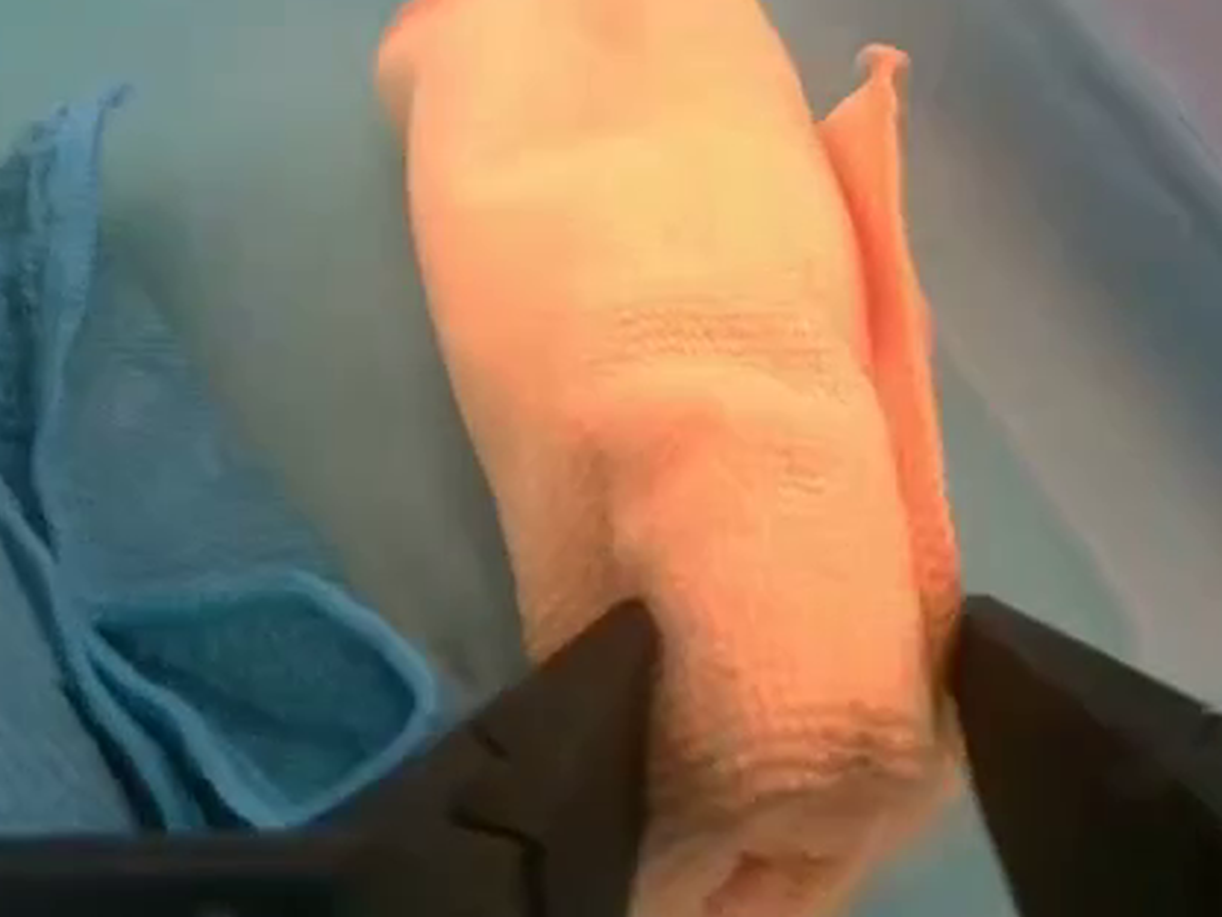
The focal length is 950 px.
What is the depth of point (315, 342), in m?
0.166
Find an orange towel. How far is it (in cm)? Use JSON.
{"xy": [682, 462], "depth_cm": 10.3}
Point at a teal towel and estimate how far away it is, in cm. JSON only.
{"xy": [48, 521], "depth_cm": 12.9}
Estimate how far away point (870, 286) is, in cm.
12.8
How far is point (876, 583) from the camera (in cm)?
10.0
